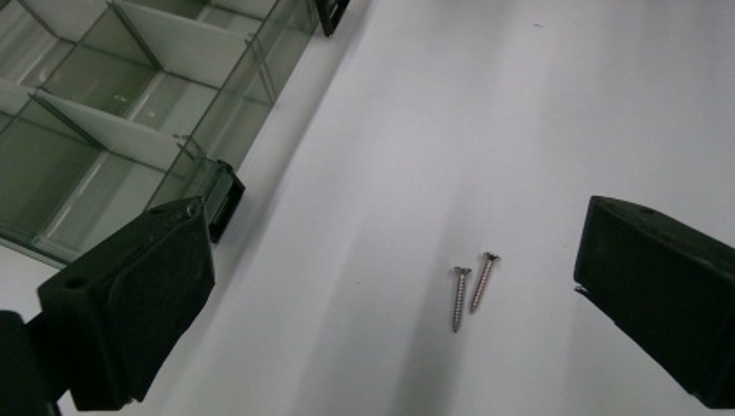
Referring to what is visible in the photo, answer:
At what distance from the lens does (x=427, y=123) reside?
6.93 inches

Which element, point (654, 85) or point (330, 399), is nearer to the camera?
point (330, 399)

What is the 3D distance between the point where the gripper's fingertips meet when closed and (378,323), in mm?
49

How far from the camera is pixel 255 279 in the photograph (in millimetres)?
150

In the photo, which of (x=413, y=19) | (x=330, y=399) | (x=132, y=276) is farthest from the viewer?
(x=413, y=19)

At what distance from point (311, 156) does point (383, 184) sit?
3.5cm

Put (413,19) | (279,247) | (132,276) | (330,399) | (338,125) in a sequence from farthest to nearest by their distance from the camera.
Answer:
(413,19) → (338,125) → (279,247) → (330,399) → (132,276)

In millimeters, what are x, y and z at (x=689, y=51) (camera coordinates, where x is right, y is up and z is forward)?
(167, 81, 192)

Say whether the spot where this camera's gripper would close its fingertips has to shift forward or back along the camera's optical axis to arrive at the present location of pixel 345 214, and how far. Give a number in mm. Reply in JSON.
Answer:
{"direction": "forward", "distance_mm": 47}

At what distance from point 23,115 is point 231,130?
2.76 inches

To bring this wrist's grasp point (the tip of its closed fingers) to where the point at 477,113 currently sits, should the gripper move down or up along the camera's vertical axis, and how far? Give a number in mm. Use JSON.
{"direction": "up", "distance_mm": 51}

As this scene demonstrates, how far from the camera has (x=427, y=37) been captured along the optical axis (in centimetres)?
19.6

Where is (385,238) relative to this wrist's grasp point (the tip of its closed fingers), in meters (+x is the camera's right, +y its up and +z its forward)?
(-0.002, -0.006, 0.043)

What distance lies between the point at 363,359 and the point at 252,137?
10.5cm

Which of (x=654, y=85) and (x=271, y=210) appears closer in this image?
(x=271, y=210)

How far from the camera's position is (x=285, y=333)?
14.2cm

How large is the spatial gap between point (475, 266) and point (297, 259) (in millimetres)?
72

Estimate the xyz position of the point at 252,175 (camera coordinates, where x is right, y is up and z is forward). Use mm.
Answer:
(-50, 14, 167)

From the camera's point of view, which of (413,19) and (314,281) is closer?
(314,281)

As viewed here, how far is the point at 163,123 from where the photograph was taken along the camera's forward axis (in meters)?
0.18

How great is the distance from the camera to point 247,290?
0.486ft

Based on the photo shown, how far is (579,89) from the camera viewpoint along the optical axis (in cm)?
18.3

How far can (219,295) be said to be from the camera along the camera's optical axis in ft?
0.48

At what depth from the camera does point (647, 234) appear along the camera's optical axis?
71 mm

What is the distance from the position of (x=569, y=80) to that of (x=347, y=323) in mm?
158

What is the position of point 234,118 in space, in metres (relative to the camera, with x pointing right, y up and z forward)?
(-0.051, 0.035, 0.147)

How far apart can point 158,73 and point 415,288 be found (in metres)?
0.16
